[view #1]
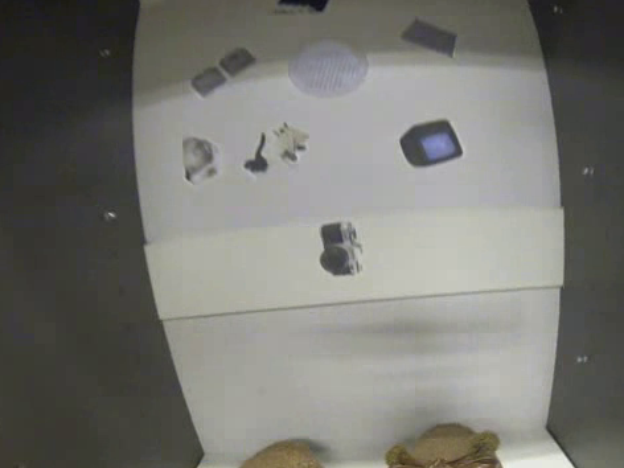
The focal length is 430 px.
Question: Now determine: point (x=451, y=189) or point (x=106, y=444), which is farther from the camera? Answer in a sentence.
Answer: My answer is point (x=451, y=189).

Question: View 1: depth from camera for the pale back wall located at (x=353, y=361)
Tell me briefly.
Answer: Somewhere near 0.331 meters.

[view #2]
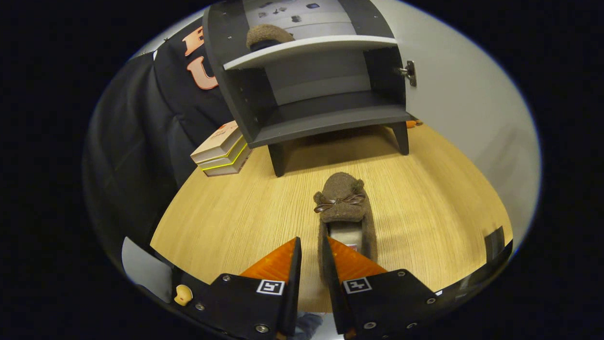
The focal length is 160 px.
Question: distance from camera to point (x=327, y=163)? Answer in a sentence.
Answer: The camera is 0.377 meters from point (x=327, y=163).

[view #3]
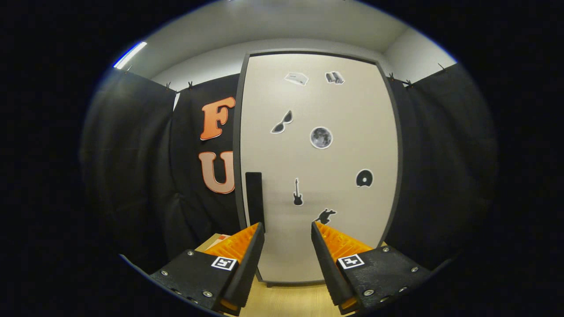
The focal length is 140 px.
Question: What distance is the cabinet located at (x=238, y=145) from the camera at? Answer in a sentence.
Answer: It's roughly 0.280 meters from the lens.

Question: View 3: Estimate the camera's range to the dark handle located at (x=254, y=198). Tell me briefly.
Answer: Looks like 0.273 meters.

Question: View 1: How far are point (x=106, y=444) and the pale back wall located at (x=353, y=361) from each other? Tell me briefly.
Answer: Estimated: 0.203 meters.

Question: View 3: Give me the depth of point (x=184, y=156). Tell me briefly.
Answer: 0.867 meters.

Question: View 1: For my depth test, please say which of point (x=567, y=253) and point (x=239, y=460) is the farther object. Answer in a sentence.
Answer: Point (x=239, y=460) is more distant.

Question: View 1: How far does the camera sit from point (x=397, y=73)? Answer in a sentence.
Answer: That's 0.326 meters.

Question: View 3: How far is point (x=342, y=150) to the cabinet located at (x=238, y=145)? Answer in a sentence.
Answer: I'd say 0.209 meters.

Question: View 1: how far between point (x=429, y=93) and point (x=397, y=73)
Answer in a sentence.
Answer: I'd say 0.031 meters.

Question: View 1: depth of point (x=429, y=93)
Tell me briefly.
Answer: Approximately 0.323 meters.

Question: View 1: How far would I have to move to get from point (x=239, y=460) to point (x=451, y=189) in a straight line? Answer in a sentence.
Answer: The distance is about 0.332 meters.

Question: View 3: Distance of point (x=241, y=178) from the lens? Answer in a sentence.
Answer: The camera is 0.282 meters from point (x=241, y=178).

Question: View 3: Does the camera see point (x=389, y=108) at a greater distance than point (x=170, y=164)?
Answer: No

